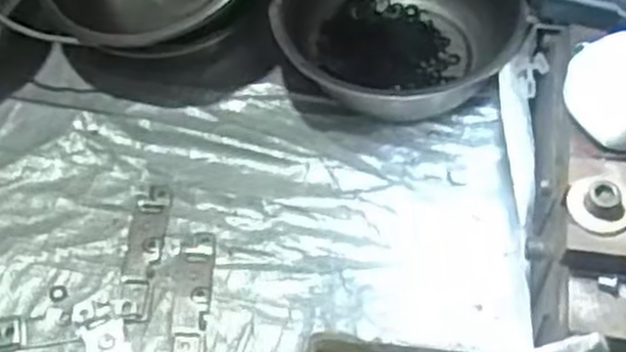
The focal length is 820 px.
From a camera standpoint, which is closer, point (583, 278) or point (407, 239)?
point (583, 278)

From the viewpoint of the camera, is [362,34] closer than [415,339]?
No

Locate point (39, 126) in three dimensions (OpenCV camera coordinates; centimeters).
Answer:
(-17.8, -3.2, 54.7)

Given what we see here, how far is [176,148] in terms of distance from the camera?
535 millimetres

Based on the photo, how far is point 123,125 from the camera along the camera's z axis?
0.543m

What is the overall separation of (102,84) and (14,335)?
179 mm

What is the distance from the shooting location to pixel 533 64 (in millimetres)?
486

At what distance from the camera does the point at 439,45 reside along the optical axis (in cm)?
58.2

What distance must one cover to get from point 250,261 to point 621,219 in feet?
0.730

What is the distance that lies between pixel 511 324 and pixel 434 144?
13.4cm

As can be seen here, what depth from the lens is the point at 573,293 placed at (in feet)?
1.195

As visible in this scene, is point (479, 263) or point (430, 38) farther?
point (430, 38)

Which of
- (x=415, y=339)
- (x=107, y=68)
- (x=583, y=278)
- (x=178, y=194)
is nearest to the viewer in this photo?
(x=583, y=278)

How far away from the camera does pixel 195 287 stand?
484 mm

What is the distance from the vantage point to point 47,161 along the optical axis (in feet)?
1.751

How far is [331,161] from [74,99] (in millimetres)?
178

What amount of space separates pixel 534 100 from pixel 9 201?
1.076 feet

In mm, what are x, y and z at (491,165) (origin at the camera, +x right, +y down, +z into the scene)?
(116, -7, 529)

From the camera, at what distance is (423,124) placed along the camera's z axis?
1.788 ft

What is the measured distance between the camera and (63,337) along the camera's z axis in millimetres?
469

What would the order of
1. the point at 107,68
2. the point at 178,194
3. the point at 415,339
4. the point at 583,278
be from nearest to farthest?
the point at 583,278, the point at 415,339, the point at 178,194, the point at 107,68

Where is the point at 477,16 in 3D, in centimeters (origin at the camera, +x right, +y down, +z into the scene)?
(11.5, -11.1, 57.3)
